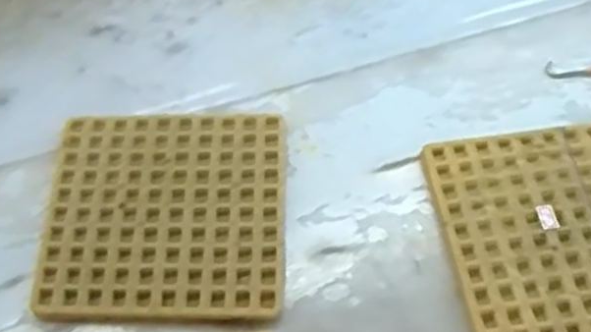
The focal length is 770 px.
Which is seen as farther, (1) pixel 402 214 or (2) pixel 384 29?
(2) pixel 384 29

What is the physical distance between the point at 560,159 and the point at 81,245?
1.740ft

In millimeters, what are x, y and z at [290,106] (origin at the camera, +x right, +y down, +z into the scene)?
(-7, -71, 942)

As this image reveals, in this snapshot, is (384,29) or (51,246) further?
(384,29)

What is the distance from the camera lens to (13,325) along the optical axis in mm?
771

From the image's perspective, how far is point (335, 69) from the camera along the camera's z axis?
3.196 feet

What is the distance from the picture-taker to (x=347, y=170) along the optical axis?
88.6 centimetres

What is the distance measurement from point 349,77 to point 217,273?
1.050ft

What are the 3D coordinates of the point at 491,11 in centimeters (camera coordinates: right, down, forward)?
(25.2, -19.9, 102.8)

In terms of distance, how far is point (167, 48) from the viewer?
1006 mm

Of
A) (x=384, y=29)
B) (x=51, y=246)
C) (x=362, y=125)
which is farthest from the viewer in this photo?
(x=384, y=29)

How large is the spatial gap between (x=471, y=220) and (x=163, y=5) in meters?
0.515

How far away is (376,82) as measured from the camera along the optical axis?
0.957 metres

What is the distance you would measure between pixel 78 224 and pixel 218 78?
26.2cm

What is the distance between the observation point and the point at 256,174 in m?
0.860

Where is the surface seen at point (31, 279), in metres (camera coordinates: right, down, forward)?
(-0.279, 0.120, 0.796)

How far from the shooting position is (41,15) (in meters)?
1.046

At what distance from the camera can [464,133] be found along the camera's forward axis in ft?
3.003

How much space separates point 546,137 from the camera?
0.886 metres

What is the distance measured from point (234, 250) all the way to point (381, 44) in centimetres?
35.5

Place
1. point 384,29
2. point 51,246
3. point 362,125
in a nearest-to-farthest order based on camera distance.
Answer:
1. point 51,246
2. point 362,125
3. point 384,29

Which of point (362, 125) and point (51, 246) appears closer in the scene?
point (51, 246)

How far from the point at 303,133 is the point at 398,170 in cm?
12.2
